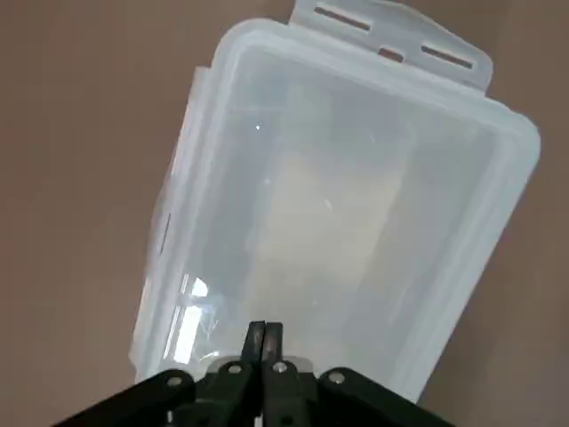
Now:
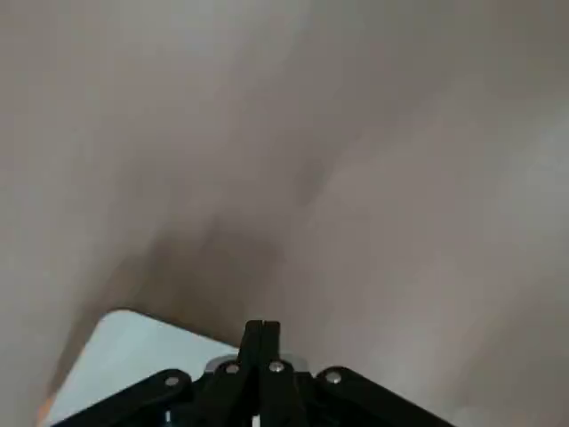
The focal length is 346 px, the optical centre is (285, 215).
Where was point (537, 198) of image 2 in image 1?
out of view
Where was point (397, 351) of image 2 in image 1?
out of view
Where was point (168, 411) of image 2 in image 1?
on the gripper
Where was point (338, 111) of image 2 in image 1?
out of view
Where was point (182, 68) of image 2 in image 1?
out of view
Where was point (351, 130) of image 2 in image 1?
out of view
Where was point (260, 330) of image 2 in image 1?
on the gripper
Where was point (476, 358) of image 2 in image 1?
out of view
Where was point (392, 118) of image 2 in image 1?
out of view
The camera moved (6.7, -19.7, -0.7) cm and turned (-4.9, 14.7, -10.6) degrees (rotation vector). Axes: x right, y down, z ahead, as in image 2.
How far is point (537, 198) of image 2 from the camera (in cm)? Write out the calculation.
Match in image 1: out of view, so can't triangulate
Estimated depth: about 28.1 cm
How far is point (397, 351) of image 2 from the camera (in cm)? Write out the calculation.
Match in image 1: out of view, so can't triangulate
Estimated depth: about 31.3 cm
